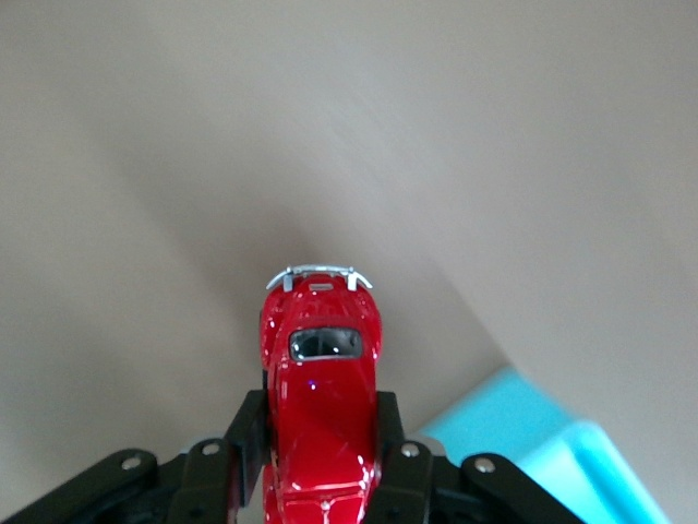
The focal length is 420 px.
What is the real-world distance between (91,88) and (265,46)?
0.12 meters

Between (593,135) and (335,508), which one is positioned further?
(593,135)

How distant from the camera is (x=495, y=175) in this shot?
30.7 cm

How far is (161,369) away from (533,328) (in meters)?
0.29

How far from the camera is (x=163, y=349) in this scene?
318mm

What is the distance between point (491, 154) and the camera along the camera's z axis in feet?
1.00

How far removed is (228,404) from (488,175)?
0.26m

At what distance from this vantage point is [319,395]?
0.14 meters

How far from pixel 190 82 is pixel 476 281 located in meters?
0.25

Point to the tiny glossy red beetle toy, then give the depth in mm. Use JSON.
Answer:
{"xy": [323, 405], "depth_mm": 137}

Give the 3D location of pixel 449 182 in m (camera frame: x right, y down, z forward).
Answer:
(0.071, -0.059, 0.307)

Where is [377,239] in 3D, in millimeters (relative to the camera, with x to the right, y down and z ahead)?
(19, -18, 312)

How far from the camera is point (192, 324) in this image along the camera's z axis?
0.32m

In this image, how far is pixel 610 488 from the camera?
13.26 inches

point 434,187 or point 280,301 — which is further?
point 434,187

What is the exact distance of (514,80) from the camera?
296mm

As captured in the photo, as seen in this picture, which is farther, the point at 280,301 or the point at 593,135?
the point at 593,135

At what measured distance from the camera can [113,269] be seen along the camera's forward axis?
30.5cm
